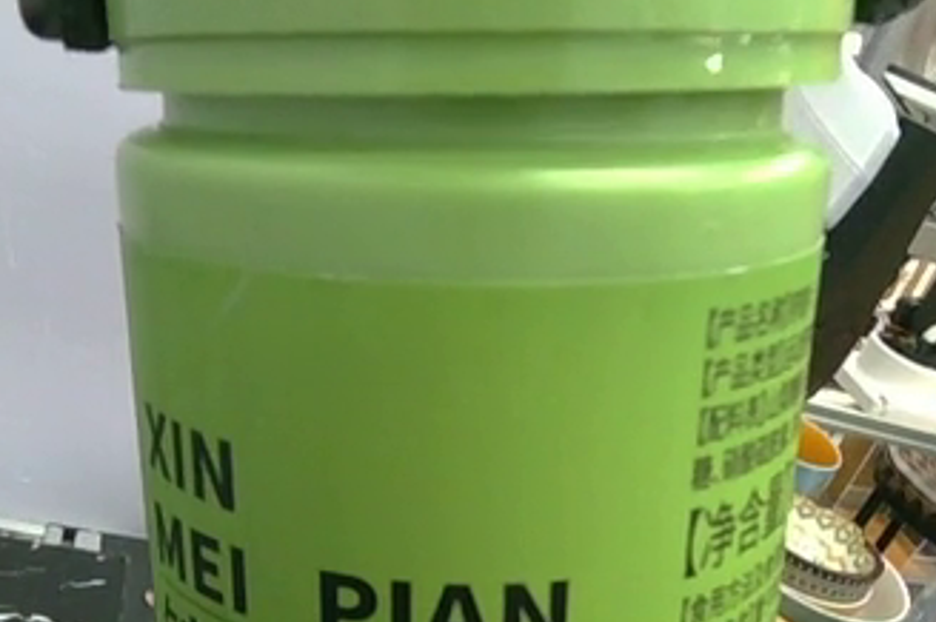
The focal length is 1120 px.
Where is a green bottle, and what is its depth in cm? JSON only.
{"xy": [469, 18], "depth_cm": 5.8}
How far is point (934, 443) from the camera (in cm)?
134.4
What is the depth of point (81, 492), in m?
0.746
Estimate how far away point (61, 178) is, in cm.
63.4
